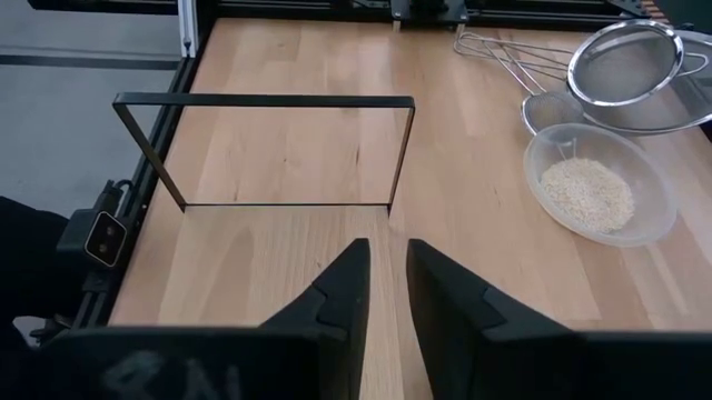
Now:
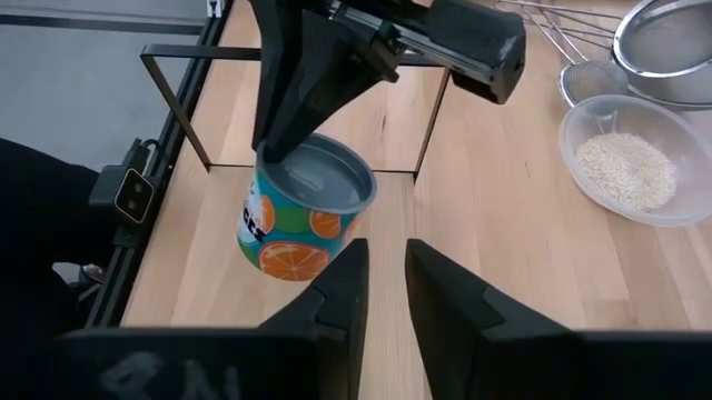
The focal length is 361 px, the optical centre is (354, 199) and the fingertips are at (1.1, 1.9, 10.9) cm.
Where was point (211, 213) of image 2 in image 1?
[188, 253]
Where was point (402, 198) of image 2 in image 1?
[377, 230]
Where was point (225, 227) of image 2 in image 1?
[202, 265]
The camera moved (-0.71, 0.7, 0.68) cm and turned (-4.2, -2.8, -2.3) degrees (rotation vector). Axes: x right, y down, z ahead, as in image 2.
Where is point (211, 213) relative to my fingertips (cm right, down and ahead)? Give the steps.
Match in image 1: (188, 253)
Lens distortion: small
Corrected for the turn = (188, 253) rotated by (4.2, 2.8, 2.3) degrees = (209, 219)
Disparity in y = 219 - 213 = 6 px, too small to triangulate
Depth: about 32.2 cm
Right of the camera = (x - centre x) * depth / focal length = (211 - 354) * 32.2 / 361 = -12.8 cm
Down from the camera = (y - centre y) * depth / focal length = (213 - 199) * 32.2 / 361 = 1.2 cm
Offset = (right, down, depth) - fingertips = (-12.8, 1.2, 32.2) - (1.1, 1.9, 10.9) = (-13.9, -0.7, 21.3) cm
Between the fingers? no
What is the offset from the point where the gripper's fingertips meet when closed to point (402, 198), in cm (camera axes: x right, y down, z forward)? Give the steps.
Match in image 1: (377, 230)
Lens distortion: small
Corrected for the turn = (377, 230) rotated by (4.2, 2.8, 2.3) degrees = (394, 205)
Disparity in x = 394 - 402 = -8 px, too small to triangulate
Depth: about 33.6 cm
Right of the camera = (x - centre x) * depth / focal length = (402 - 354) * 33.6 / 361 = 4.5 cm
Down from the camera = (y - centre y) * depth / focal length = (198 - 199) * 33.6 / 361 = -0.1 cm
Offset = (right, down, depth) - fingertips = (4.5, -0.1, 33.6) - (1.1, 1.9, 10.9) = (3.4, -2.0, 22.7) cm
Between the fingers? no
